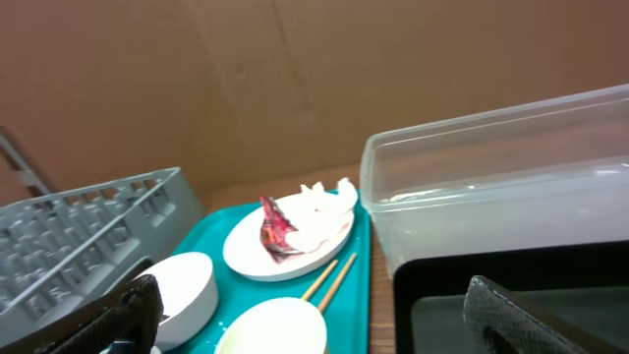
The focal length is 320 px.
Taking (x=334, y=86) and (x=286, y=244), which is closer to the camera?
(x=286, y=244)

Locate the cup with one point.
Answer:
[275,329]

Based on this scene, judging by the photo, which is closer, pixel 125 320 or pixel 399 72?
pixel 125 320

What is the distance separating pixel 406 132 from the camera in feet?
1.392

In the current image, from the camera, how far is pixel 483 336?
0.280 feet

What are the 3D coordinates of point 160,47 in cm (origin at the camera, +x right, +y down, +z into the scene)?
(-28.3, -23.9, 59.4)

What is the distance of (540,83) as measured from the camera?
50.2 centimetres

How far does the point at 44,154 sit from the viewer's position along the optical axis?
819 mm

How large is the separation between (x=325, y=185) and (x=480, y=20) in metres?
0.361

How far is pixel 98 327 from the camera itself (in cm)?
6.9

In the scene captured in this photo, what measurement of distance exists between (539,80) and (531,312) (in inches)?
22.12

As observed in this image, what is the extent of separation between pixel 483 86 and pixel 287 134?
0.355 meters

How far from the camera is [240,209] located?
0.565 m

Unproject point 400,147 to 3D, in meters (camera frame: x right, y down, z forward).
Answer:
(0.121, -0.038, 0.435)

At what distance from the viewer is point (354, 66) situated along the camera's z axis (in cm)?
54.6

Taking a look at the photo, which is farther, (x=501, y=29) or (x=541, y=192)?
(x=501, y=29)

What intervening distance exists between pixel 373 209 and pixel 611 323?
0.192 meters

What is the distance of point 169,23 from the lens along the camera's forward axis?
56.6 cm

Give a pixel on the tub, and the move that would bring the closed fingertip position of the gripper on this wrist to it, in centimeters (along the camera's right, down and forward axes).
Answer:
(501,187), offset (15.2, -2.5, 15.9)
